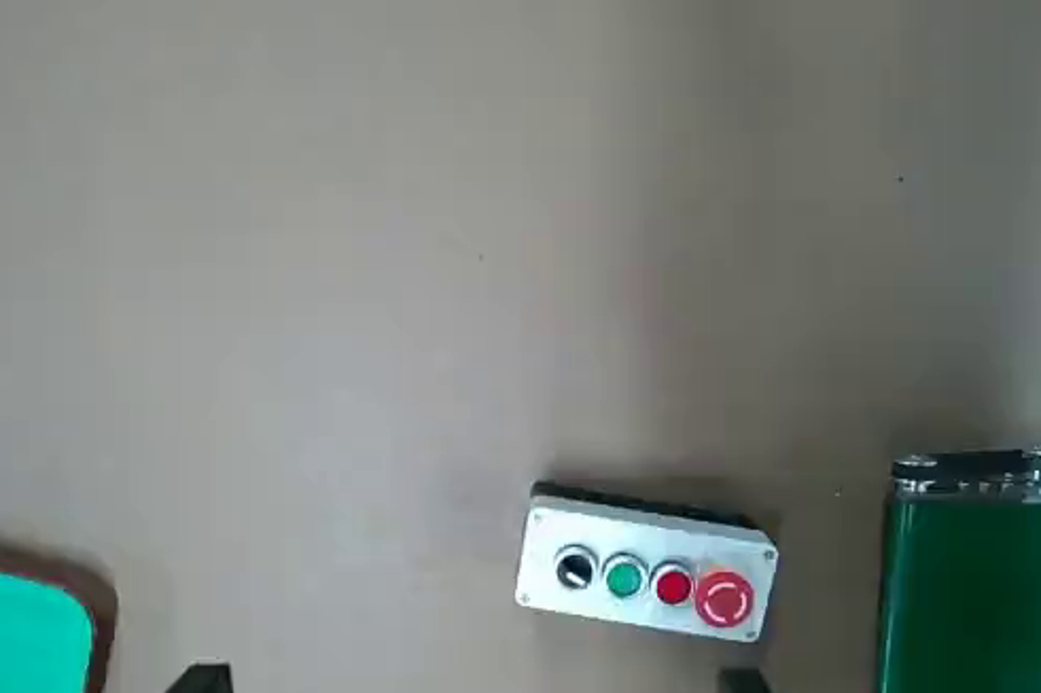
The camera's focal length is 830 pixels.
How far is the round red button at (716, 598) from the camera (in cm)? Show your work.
Actual size: about 3.8 cm
Endpoints: (696, 598), (753, 598)
Apparent size = 753 - 696 = 57 px
Depth = focal length * actual size / apparent size = 830 * 3.8 / 57 = 55.3 cm
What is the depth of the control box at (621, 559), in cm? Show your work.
Actual size: about 16.9 cm
Endpoints: (524, 542), (770, 586)
Apparent size = sqrt((770 - 524)^2 + (586 - 542)^2) = 250 px
Depth = focal length * actual size / apparent size = 830 * 16.9 / 250 = 56.1 cm
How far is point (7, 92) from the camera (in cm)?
57.1
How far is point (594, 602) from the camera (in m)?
0.555
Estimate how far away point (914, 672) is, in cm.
56.9
